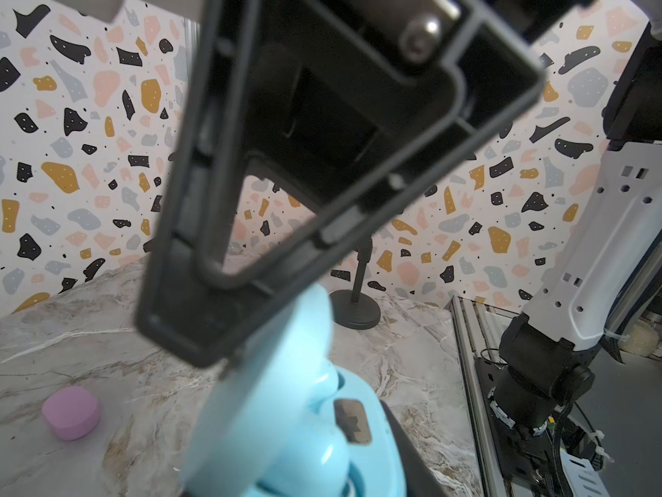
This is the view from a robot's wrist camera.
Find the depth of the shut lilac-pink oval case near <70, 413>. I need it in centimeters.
Somewhere near 27.0 centimeters.
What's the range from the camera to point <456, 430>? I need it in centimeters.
Roughly 37.6 centimeters from the viewpoint.
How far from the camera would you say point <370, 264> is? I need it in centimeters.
About 75.3 centimeters from the camera.
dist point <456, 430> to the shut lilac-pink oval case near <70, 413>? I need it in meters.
Just about 0.467 meters.
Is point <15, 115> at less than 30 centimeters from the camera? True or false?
false
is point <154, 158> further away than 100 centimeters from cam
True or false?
false
